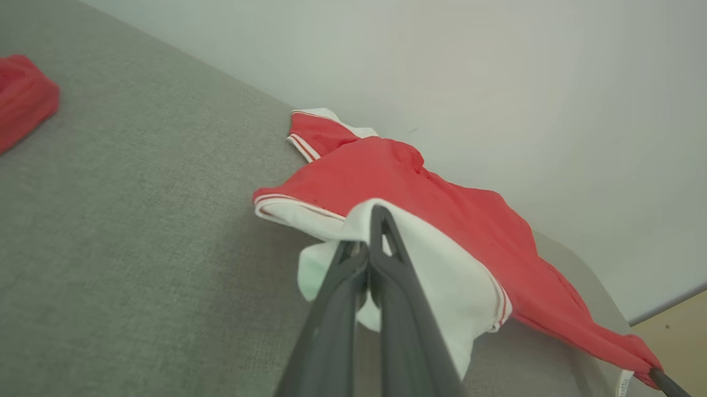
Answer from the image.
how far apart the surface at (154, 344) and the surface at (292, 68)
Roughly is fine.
0.46 m
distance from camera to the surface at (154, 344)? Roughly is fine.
0.16 m
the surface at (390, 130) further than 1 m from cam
Nope
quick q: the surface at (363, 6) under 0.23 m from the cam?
Nope
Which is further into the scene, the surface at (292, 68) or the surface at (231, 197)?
The surface at (292, 68)
